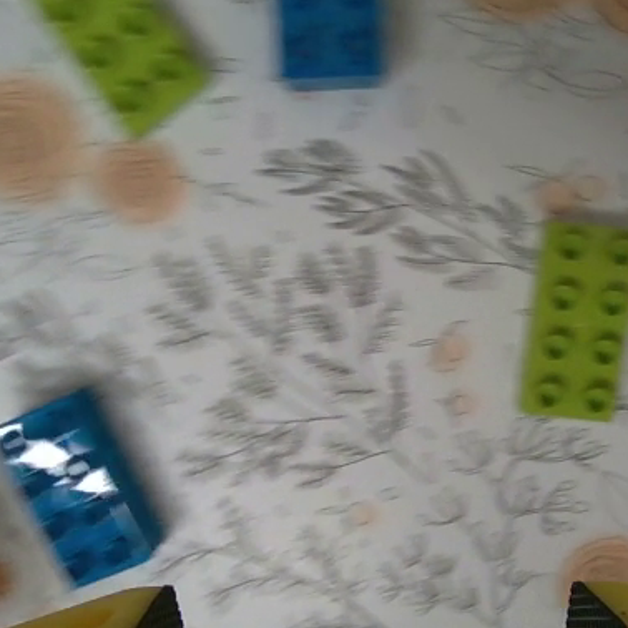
Cropping slivers off the image's upper edge, which object is lost sooner, the blue two-by-four brick at (331,7) or the lime-green oblong plastic brick at (588,261)? -> the blue two-by-four brick
Numbering them 1 and 2 from the right in this photo, which gets number 1, the blue two-by-four brick at (331,7) or the lime-green oblong plastic brick at (588,261)? -> the lime-green oblong plastic brick
Would the claim 'the lime-green oblong plastic brick at (588,261) sits to the left of the blue two-by-four brick at (331,7) from the camera's view' be accurate? -> no
